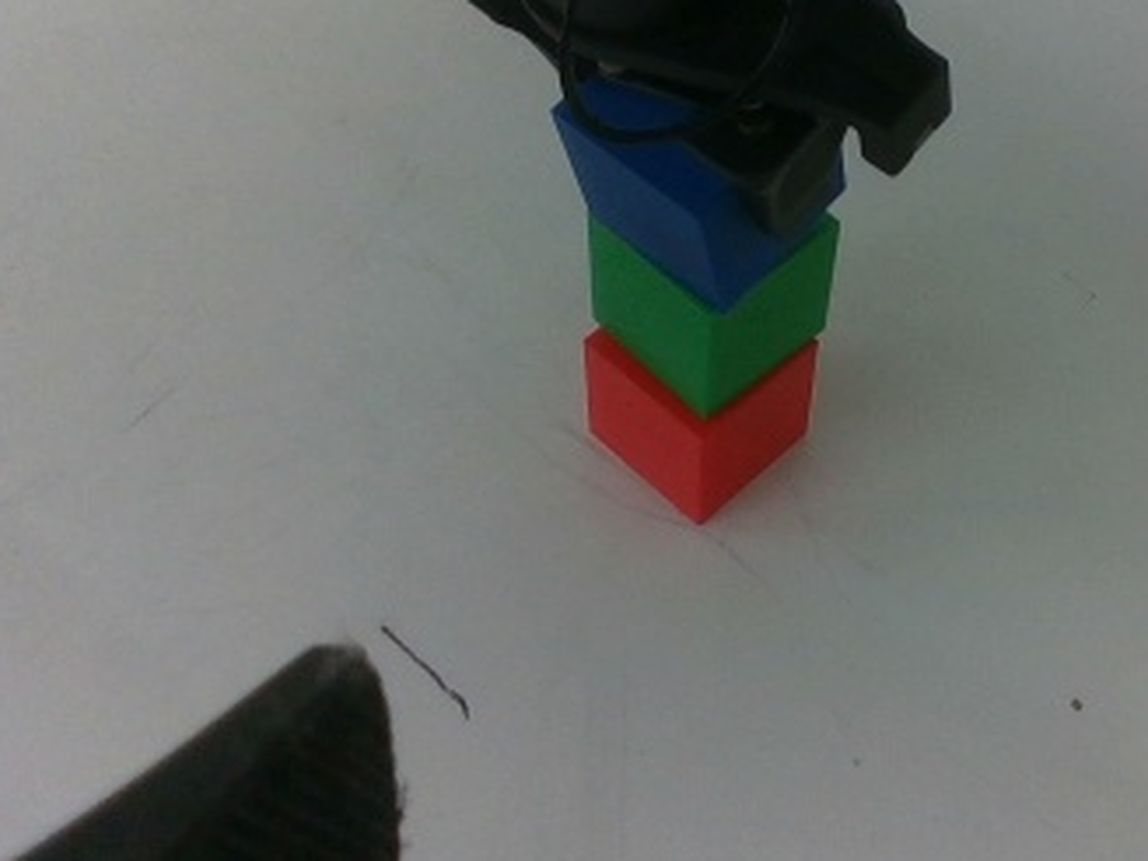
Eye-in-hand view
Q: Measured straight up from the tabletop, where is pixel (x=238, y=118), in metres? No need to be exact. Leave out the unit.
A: 0.00
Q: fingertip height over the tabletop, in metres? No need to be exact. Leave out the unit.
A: 0.33
